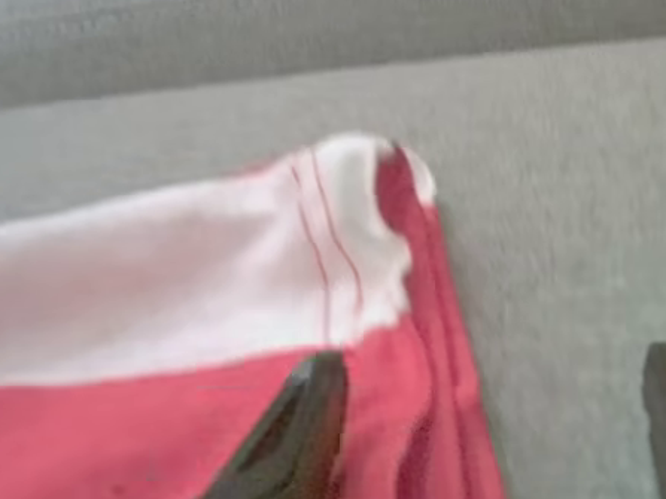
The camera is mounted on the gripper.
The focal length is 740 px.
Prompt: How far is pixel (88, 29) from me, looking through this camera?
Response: Roughly 381mm from the viewpoint.

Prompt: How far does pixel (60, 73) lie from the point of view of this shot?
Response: Close to 391mm.

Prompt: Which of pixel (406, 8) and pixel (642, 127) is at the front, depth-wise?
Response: Should be pixel (642, 127).

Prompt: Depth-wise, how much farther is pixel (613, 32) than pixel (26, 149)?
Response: I'd say 79mm.

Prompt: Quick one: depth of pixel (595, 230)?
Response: 137mm, roughly.

